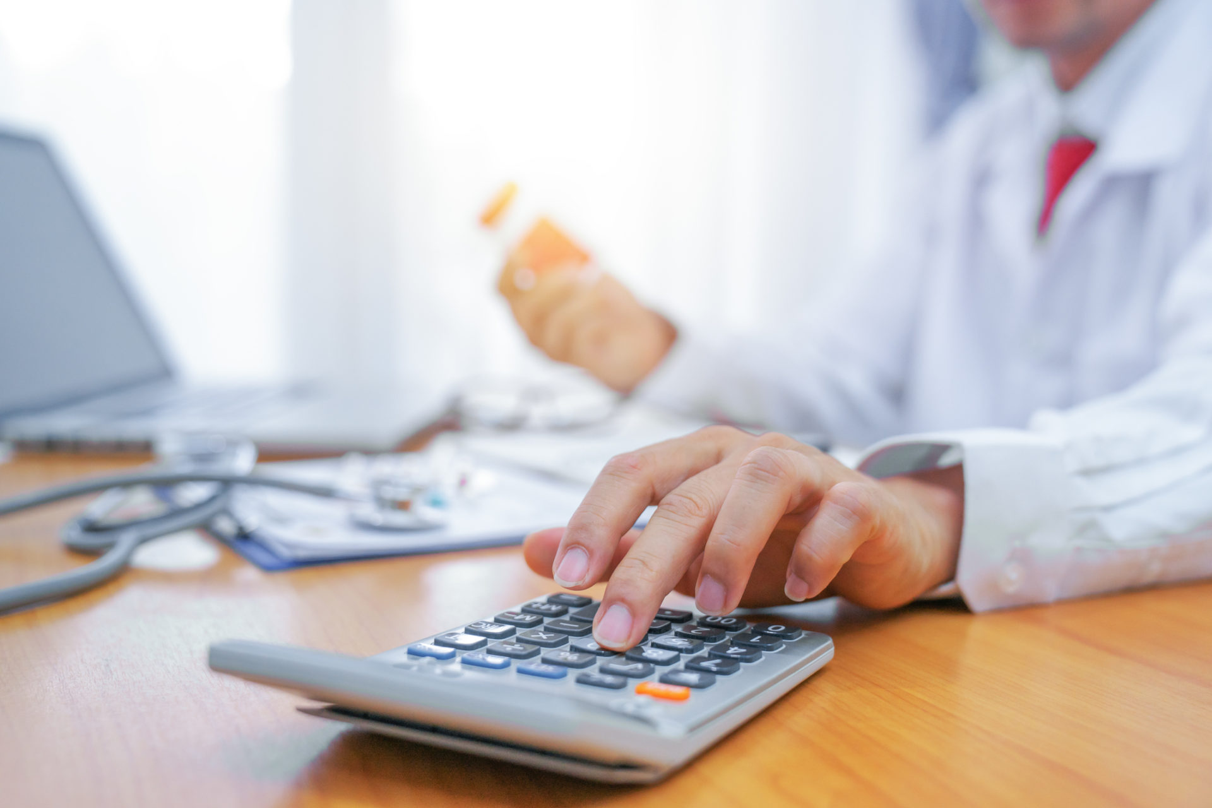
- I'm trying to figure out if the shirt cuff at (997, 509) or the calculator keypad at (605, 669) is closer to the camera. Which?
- The calculator keypad is closest.
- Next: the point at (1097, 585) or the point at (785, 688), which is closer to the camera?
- Looks like the point at (785, 688).
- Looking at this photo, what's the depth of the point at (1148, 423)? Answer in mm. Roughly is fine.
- I'd estimate 504 millimetres.
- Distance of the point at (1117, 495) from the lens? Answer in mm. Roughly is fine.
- I'd estimate 482 millimetres.
